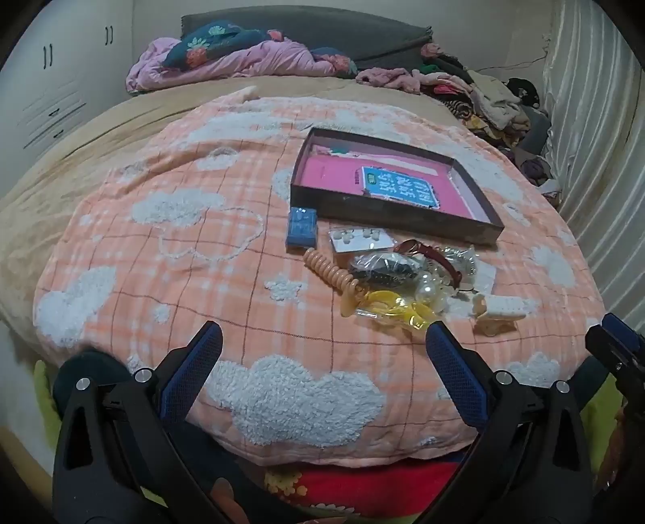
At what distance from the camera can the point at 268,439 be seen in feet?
0.576

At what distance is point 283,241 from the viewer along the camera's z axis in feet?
0.891

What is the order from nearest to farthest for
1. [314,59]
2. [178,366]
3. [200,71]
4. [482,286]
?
[178,366] < [482,286] < [200,71] < [314,59]

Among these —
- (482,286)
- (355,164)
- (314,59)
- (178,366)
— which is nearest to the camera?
(178,366)

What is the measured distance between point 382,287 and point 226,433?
0.211 metres

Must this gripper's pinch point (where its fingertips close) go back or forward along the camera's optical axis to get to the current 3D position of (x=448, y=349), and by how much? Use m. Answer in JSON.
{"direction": "back", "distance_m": 0.042}

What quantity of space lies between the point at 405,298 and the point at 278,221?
0.552ft

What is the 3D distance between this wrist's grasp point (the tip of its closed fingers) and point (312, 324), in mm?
90

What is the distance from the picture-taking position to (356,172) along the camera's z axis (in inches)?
15.16

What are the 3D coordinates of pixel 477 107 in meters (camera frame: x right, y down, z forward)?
(1.138, -1.084, 1.301)

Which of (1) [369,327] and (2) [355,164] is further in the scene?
(2) [355,164]

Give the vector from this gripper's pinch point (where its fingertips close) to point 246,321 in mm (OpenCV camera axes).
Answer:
(-68, 24, 80)

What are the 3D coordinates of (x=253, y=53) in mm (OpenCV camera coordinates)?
(-409, -1214, 1071)

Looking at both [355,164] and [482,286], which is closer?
[482,286]

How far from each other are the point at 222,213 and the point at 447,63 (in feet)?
6.781

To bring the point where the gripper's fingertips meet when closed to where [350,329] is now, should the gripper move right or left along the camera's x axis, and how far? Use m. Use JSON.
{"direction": "right", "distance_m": 0.027}

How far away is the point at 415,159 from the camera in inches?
17.80

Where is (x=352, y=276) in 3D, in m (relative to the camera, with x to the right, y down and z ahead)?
(0.029, 0.019, 0.233)

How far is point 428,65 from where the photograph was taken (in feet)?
4.645

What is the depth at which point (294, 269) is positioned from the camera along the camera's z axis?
251 millimetres

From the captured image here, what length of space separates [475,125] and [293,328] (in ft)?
6.205

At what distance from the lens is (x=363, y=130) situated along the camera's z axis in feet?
1.815

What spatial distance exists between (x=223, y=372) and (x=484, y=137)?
2013mm

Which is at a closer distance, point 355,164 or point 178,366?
point 178,366

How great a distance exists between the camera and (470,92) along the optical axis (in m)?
1.266

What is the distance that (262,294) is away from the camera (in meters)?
0.228

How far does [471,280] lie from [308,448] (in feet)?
0.836
